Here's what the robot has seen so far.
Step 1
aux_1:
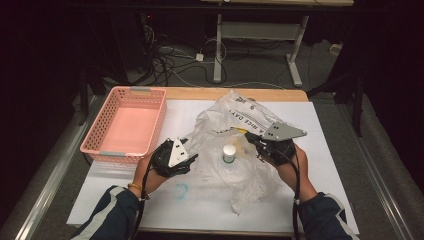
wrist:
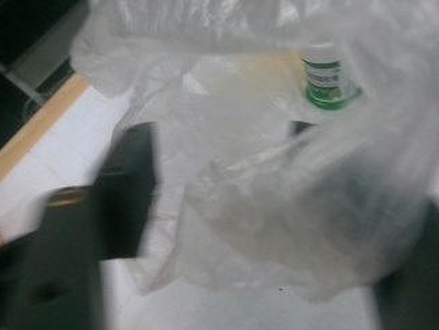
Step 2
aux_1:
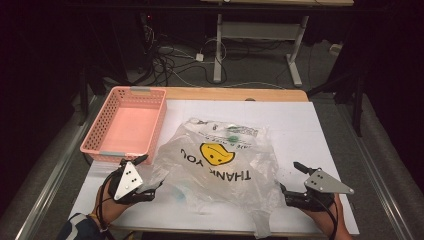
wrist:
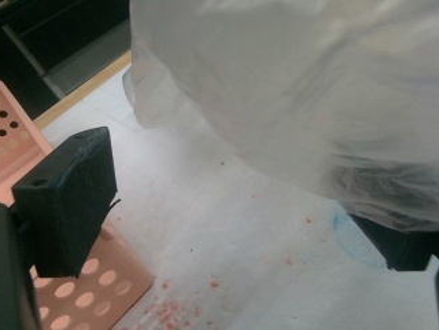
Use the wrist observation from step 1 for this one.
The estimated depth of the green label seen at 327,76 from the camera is 0.186 m.
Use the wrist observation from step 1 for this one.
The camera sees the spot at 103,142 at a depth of 0.284 m.
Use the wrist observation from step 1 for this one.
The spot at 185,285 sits 0.180 m from the camera.
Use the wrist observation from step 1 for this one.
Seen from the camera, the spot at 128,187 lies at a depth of 0.081 m.
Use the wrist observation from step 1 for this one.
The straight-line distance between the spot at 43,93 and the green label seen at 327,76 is 1.661 m.
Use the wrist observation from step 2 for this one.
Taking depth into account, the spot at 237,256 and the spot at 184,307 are 0.043 m apart.
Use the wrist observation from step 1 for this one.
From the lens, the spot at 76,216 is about 0.070 m away.
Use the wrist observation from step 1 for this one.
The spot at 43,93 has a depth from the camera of 1.492 m.
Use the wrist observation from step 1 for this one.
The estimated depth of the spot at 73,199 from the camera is 0.076 m.
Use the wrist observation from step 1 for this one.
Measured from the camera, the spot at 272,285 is 0.163 m away.
